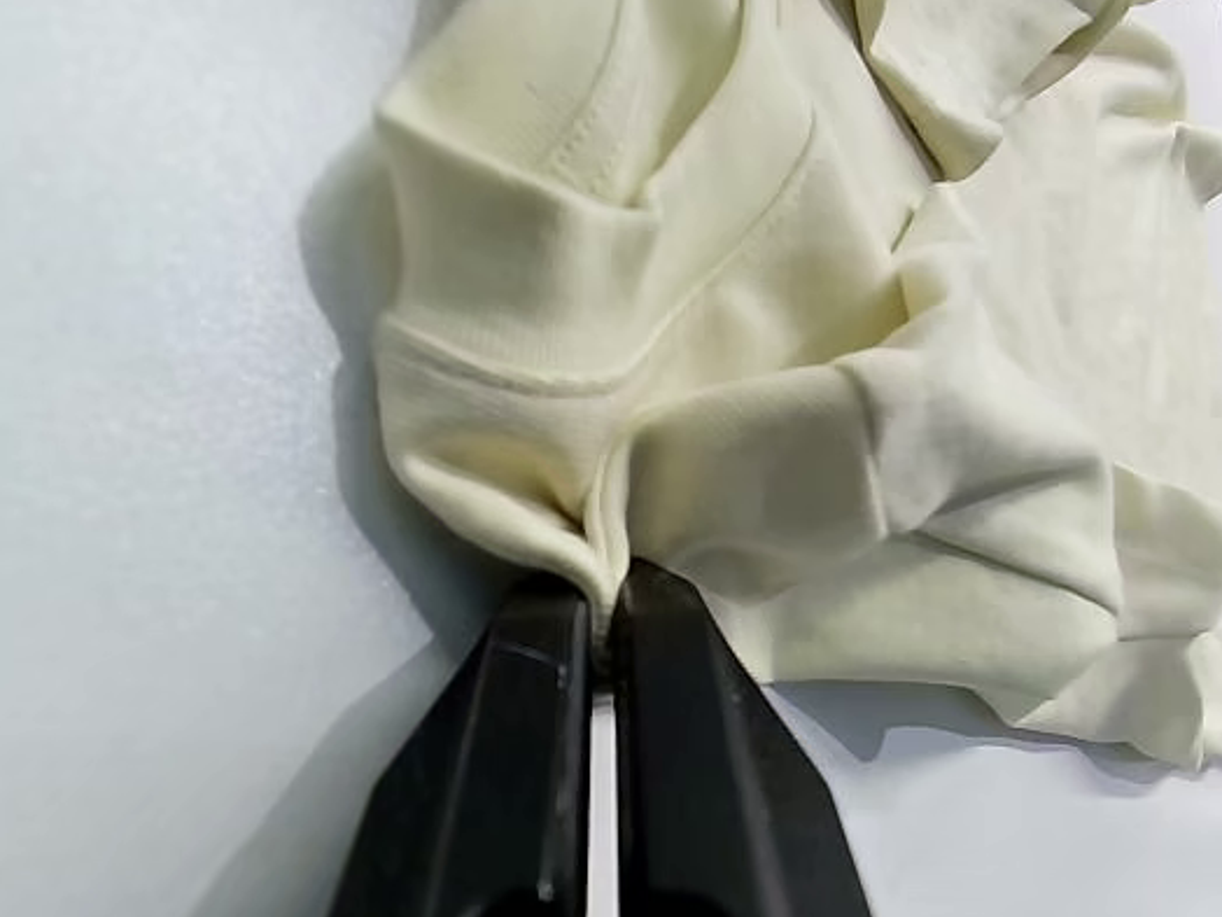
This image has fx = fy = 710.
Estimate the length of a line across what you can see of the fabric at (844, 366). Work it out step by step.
Physical span ≈ 12.0 cm
Edges: (844, 15), (844, 677)
Span in the image = 677 - 15 = 662 px
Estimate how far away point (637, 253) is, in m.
0.083
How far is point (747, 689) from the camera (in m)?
0.073
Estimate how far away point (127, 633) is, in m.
0.064
